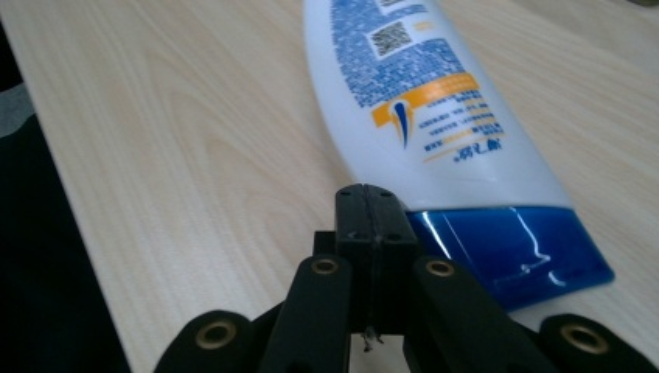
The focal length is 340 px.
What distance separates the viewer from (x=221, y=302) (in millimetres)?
126

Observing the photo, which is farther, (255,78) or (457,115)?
(255,78)

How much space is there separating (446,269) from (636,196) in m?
0.099

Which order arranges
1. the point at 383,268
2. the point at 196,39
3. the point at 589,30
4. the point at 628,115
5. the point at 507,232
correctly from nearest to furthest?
the point at 383,268, the point at 507,232, the point at 628,115, the point at 589,30, the point at 196,39

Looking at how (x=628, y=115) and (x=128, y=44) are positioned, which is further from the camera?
(x=128, y=44)

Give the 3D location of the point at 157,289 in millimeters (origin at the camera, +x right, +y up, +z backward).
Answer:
(-67, -41, -132)

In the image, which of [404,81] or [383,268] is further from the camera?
[404,81]

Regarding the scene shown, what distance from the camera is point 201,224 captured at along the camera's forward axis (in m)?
0.142

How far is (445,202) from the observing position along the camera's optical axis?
0.360 ft

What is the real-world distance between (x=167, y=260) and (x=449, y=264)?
4.47 inches

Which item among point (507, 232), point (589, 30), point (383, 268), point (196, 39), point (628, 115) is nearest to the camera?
point (383, 268)

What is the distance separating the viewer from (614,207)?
0.119m

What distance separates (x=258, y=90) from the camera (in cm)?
17.1

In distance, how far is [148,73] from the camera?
0.626 feet

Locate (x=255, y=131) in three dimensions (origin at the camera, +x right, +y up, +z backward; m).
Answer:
(-0.035, 0.026, -0.160)

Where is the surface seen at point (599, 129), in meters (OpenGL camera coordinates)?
(0.107, 0.022, -0.133)

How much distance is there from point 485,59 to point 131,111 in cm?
18.1

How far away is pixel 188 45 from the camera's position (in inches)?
7.74

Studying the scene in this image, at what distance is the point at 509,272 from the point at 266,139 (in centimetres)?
11.1

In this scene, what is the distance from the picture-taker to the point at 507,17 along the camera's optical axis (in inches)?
6.58

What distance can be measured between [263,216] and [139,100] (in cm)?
10.6

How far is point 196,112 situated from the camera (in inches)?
6.75

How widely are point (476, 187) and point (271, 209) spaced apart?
0.258 feet
